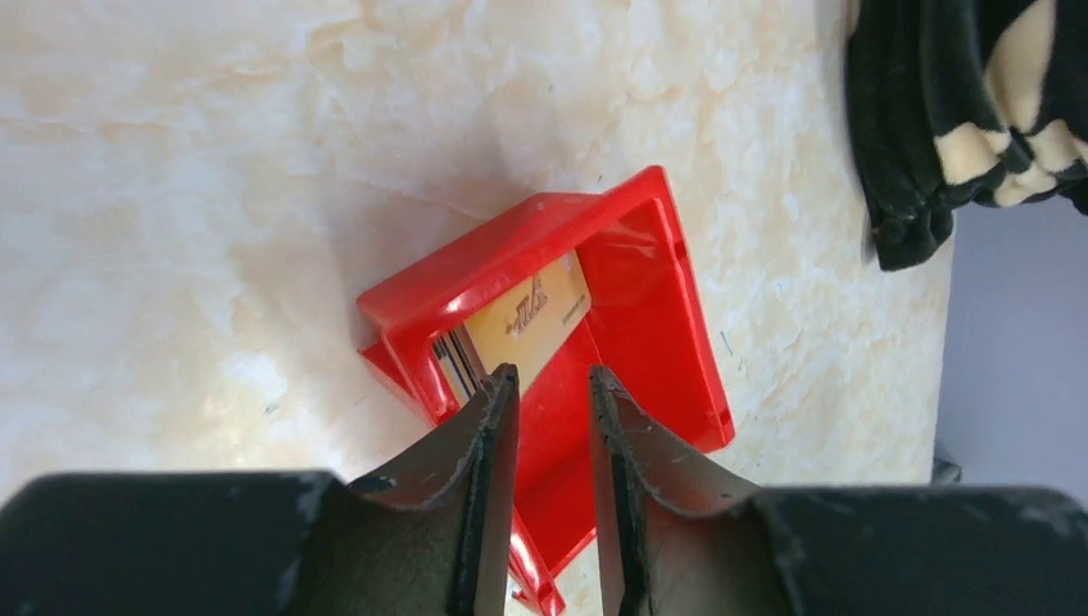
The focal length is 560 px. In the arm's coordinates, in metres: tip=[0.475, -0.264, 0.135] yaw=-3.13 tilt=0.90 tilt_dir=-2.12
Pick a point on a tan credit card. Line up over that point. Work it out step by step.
Tan credit card: pixel (515, 333)
Spot straight below the gripper: (468, 345)
Offset right in the image ≈ 0.028 m
Offset up in the image ≈ 0.000 m
Image right, in the arm's axes = (cos(yaw), sin(yaw)) = (cos(-3.13), sin(-3.13)) = (-1.000, -0.012)
Image up, in the arm's axes = (-sin(yaw), cos(yaw)) = (0.012, -1.000)
Move = offset right × image right + offset up × image up = 0.028 × (-1.000, -0.012) + 0.000 × (0.012, -1.000) = (-0.028, 0.000) m
Target = tip + move = (0.475, -0.264) + (-0.028, 0.000) = (0.447, -0.264) m
Length of the move = √((-0.028)² + 0.000²) = 0.028 m
Already lined up (within 0.02 m)? 0.028 ≥ 0.02, so no
